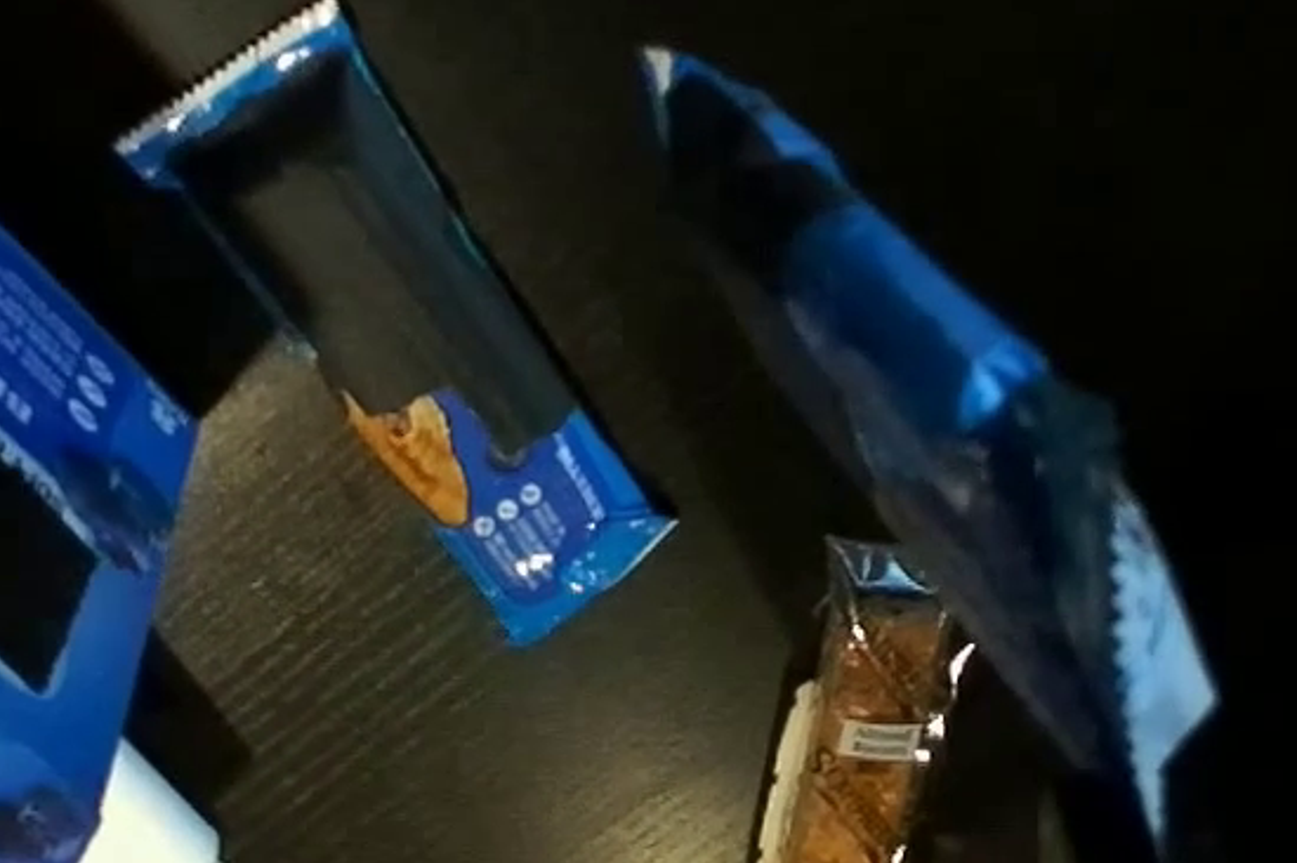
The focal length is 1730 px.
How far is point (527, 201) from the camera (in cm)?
36.7
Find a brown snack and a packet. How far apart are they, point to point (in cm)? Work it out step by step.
Brown snack: pixel (890, 635), depth: about 42.9 cm
Packet: pixel (281, 147), depth: about 34.3 cm
Difference in the image plane: about 15.6 cm
Depth difference = 42.9 - 34.3 = 8.6 cm
Distance = sqrt(difference in the image plane^2 + depth difference^2) = sqrt(15.6^2 + 8.6^2) = 17.8 cm
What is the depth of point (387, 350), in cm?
36.3
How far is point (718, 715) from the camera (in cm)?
44.4
